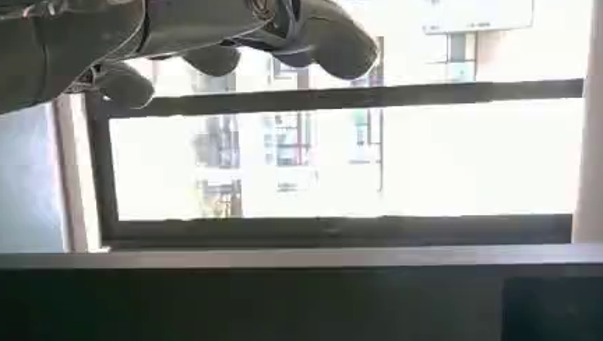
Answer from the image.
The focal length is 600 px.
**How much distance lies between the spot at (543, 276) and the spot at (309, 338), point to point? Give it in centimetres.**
11.4 cm

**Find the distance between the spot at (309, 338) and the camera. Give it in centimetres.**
30.1 cm

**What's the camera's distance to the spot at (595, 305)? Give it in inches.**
11.3 in

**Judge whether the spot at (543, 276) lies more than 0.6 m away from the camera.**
no

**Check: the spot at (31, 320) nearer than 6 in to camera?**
no

